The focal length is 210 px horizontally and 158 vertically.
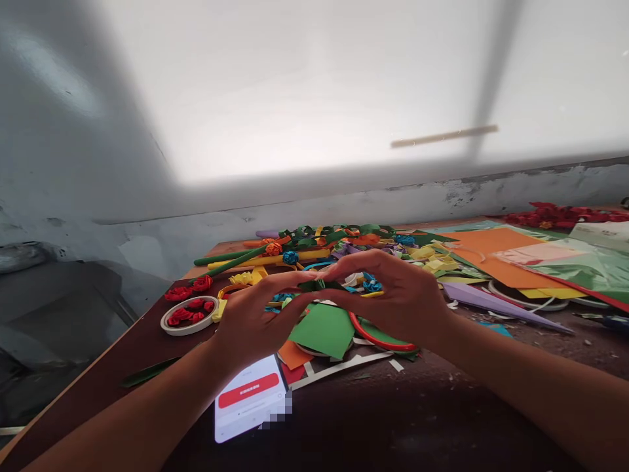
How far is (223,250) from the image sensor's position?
0.654 meters

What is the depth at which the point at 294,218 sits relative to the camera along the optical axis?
2.405 feet

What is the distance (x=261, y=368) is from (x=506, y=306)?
350mm

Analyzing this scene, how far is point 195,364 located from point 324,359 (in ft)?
0.477

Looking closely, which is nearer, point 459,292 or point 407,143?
point 459,292

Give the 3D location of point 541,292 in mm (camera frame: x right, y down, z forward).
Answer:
(337, 112, 325)

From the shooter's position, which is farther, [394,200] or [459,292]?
[394,200]

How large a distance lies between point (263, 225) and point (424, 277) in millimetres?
634

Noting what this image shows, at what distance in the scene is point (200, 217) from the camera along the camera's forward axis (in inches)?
27.37

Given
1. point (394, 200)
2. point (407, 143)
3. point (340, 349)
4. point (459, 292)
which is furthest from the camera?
point (394, 200)

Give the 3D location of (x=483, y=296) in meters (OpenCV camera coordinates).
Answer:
(0.258, 0.123, 0.330)

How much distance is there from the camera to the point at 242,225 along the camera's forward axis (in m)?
0.724

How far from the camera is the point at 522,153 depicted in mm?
662

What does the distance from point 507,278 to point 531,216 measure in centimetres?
44.7

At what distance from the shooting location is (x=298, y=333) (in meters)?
0.280

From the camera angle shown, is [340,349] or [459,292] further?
[459,292]

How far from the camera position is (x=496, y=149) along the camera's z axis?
2.127ft

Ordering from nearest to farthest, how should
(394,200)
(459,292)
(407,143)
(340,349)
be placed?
(340,349)
(459,292)
(407,143)
(394,200)

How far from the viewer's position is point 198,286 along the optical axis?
413 mm

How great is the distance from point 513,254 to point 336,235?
0.357 meters

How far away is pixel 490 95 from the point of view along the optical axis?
55.0 cm

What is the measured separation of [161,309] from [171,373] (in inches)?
10.65

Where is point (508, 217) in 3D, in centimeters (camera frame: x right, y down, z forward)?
(61.8, -7.8, 68.9)
